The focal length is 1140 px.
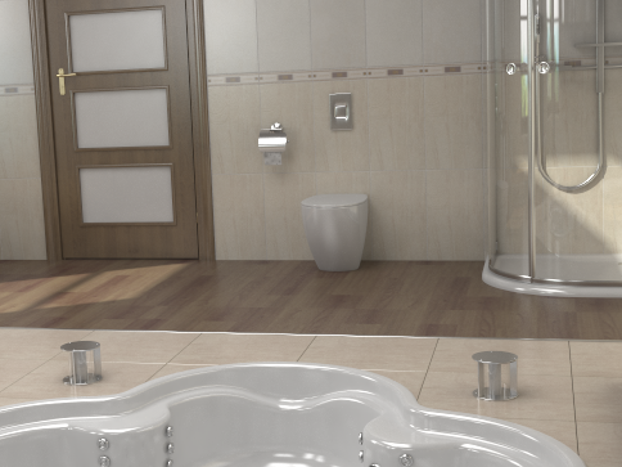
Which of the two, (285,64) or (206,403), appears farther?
(285,64)

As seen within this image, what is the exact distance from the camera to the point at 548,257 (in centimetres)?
543

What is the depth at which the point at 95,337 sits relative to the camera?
15.9 feet

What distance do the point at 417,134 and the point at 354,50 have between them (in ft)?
1.87

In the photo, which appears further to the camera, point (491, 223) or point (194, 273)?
point (194, 273)

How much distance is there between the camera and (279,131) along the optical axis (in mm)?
6413

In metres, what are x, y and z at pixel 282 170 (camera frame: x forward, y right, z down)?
(6.46, -0.17, -0.36)

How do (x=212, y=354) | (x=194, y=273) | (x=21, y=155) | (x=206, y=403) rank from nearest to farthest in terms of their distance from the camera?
(x=206, y=403), (x=212, y=354), (x=194, y=273), (x=21, y=155)

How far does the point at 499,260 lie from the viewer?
5.67m

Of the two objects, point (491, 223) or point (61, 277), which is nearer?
point (491, 223)

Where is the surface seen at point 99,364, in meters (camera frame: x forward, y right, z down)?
(4.23, -0.79, 0.49)

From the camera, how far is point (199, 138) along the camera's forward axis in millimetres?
6508

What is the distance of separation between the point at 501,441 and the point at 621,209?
2.05 metres

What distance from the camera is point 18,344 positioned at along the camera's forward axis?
4.78 meters

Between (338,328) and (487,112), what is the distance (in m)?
1.48

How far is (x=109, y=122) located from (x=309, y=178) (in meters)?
1.24

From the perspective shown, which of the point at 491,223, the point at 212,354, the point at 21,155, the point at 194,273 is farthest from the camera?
the point at 21,155

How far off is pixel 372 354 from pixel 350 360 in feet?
0.40

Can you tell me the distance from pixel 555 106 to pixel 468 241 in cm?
123

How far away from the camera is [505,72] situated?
546 cm

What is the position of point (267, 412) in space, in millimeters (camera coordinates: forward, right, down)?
(4269, -163, 668)

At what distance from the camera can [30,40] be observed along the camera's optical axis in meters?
6.62

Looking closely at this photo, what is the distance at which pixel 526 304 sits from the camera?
5.26 metres
